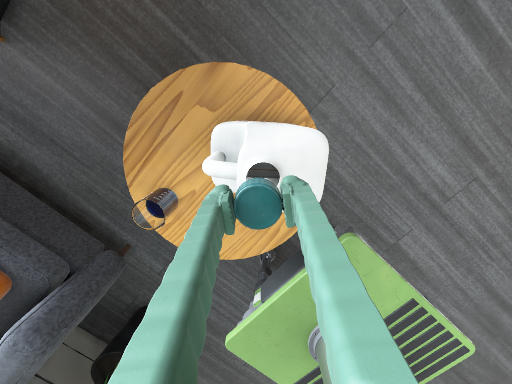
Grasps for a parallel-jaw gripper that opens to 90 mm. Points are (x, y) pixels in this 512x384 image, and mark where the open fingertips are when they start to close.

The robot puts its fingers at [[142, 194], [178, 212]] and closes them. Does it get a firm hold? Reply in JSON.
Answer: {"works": true}

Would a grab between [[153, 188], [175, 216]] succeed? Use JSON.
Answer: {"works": true}

